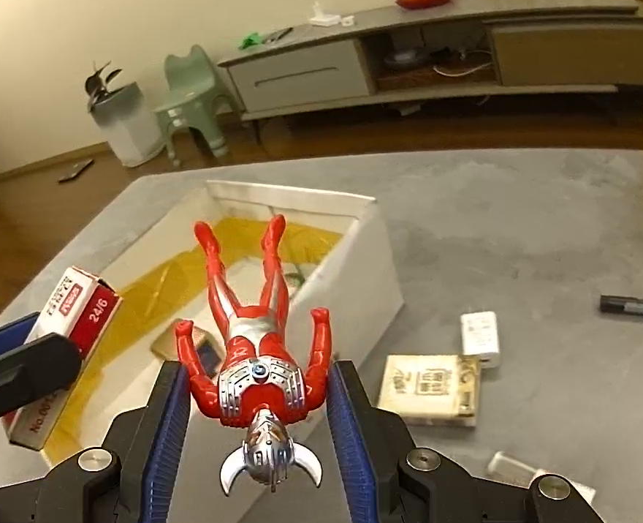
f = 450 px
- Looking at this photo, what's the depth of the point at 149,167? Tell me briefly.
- From the viewpoint of this photo, the point at 149,167 is 241.7 centimetres away.
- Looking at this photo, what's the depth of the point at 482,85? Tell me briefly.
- From the viewpoint of this photo, the point at 482,85 is 143.9 centimetres away.
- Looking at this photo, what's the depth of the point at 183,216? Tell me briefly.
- From the viewpoint of this photo, the point at 183,216 is 47.2 centimetres away.
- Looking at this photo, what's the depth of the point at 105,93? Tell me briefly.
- From the viewpoint of this photo, the point at 105,93 is 231.0 centimetres away.
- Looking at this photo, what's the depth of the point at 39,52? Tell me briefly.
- From the viewpoint of this photo, the point at 39,52 is 257.9 centimetres away.
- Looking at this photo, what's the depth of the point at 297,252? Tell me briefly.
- From the viewpoint of this photo, the point at 297,252 is 47.8 centimetres away.
